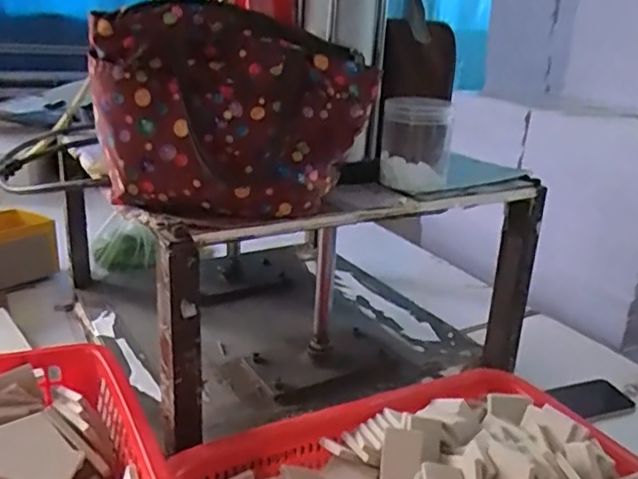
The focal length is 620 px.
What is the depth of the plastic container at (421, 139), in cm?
73.6
